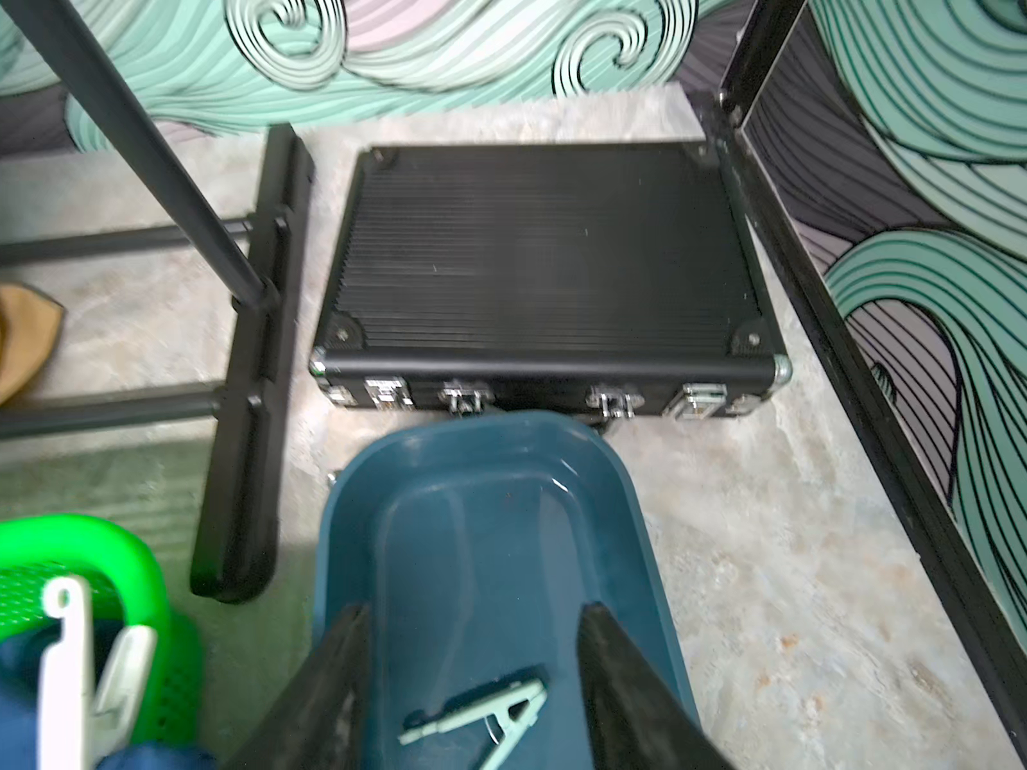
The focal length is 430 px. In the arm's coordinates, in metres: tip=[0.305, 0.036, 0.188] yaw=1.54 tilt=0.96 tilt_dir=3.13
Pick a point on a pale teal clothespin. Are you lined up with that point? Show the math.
Pale teal clothespin: pixel (478, 712)
Going straight down, the gripper lands at: (474, 632)
Error right in the picture ≈ 0.002 m
Error up in the picture ≈ -0.036 m
Picture right, in the arm's axes = (cos(yaw), sin(yaw)) = (cos(1.54), sin(1.54)) = (0.031, 1.000)
Picture up, in the arm's axes = (-sin(yaw), cos(yaw)) = (-1.000, 0.031)
Move = error right · picture right + error up · picture up = 0.002 · (0.031, 1.000) + (-0.036) · (-1.000, 0.031) = (0.036, 0.001) m
Goal = tip + move = (0.305, 0.036) + (0.036, 0.001) = (0.341, 0.037) m
Length of the move = √(0.036² + 0.001²) = 0.036 m
Lined up (within 0.02 m)? 0.036 ≥ 0.02, so no
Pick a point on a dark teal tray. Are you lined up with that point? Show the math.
Dark teal tray: pixel (505, 454)
Going straight down, the gripper lands at: (474, 632)
Error right in the picture ≈ 0.019 m
Error up in the picture ≈ 0.091 m
Picture right, in the arm's axes = (cos(yaw), sin(yaw)) = (cos(1.54), sin(1.54)) = (0.031, 1.000)
Picture up, in the arm's axes = (-sin(yaw), cos(yaw)) = (-1.000, 0.031)
Move = error right · picture right + error up · picture up = 0.019 · (0.031, 1.000) + 0.091 · (-1.000, 0.031) = (-0.090, 0.022) m
Goal = tip + move = (0.305, 0.036) + (-0.090, 0.022) = (0.215, 0.058) m
Length of the move = √((-0.090)² + 0.022²) = 0.093 m
Lined up (within 0.02 m)? 0.093 ≥ 0.02, so no
